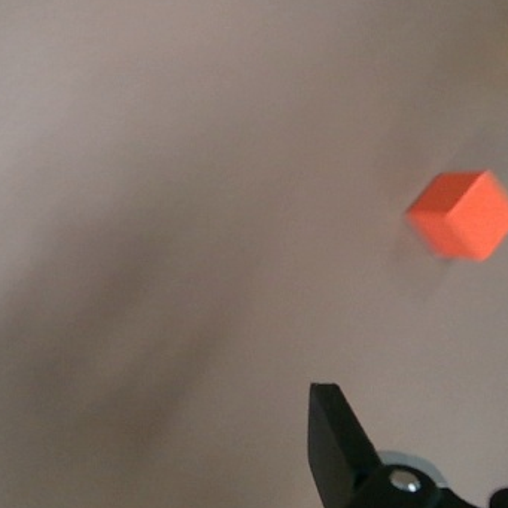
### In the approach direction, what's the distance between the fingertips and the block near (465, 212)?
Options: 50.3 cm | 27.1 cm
27.1 cm

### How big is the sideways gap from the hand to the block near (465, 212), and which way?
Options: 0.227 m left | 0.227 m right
0.227 m right

